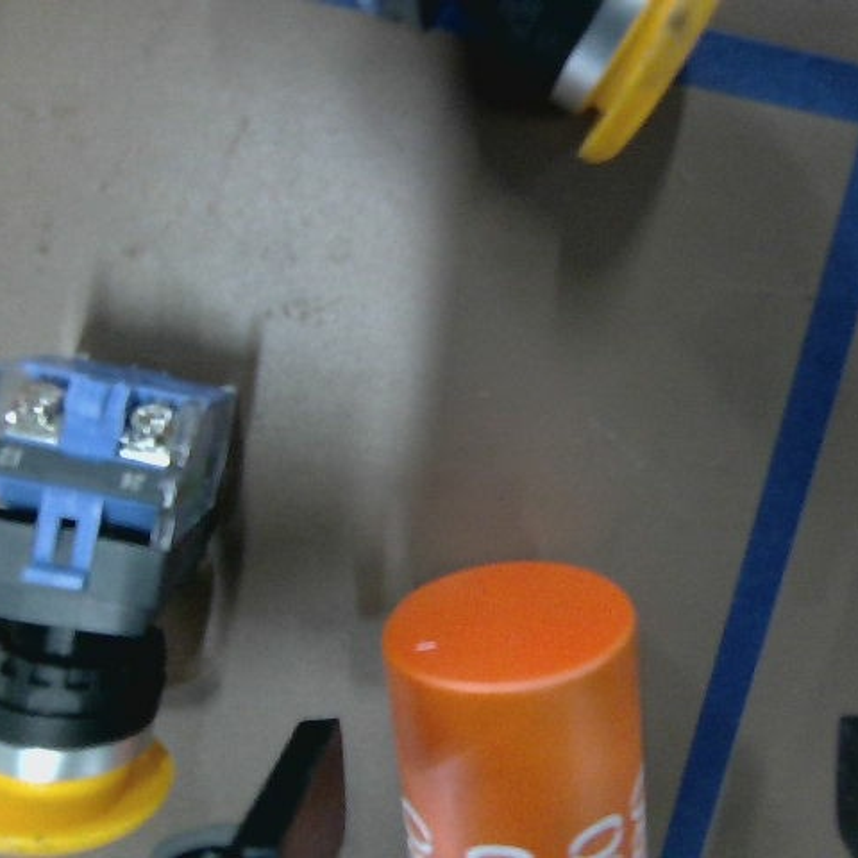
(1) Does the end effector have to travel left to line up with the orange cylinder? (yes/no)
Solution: Yes
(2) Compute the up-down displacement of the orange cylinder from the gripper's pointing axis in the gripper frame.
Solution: Up: 2.2 cm
